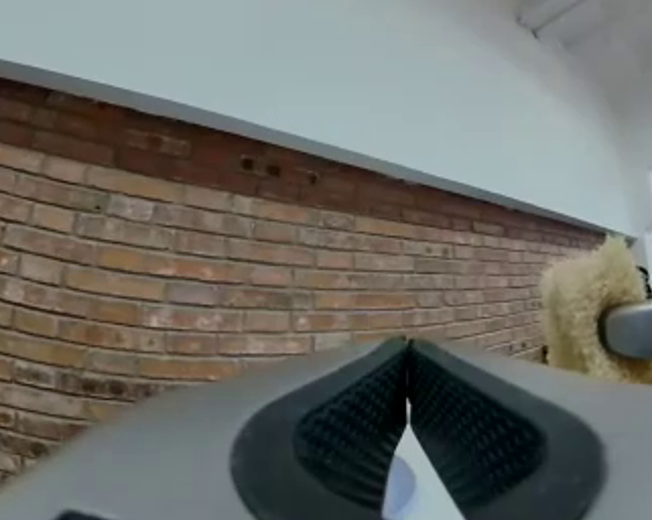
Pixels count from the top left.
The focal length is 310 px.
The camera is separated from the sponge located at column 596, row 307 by one hundred thirteen millimetres.
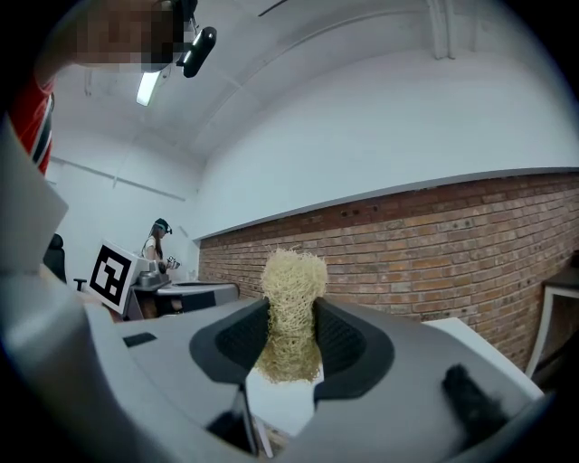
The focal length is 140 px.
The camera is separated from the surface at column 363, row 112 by seven hundred fifty millimetres.
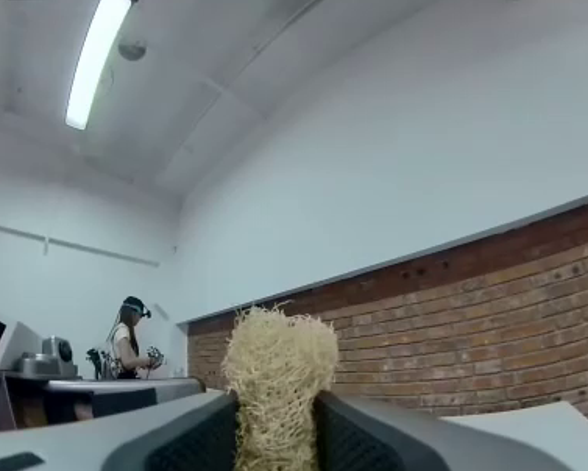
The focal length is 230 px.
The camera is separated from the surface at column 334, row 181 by one thousand four hundred twenty-three millimetres.
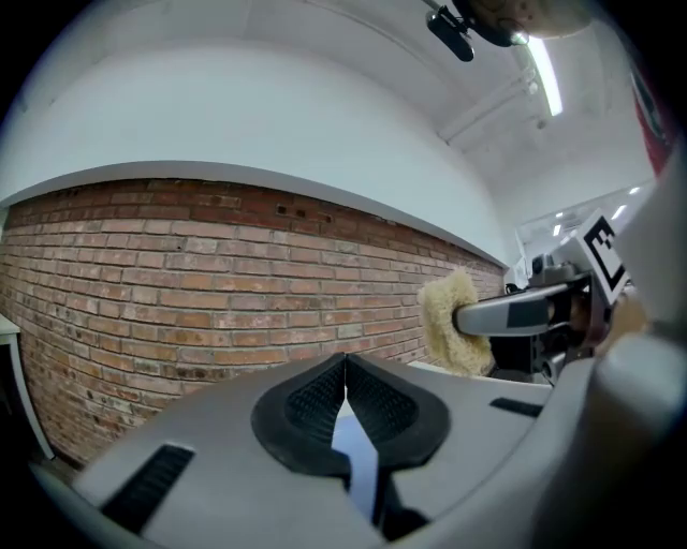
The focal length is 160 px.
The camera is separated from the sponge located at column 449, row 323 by one hundred twenty-one millimetres.
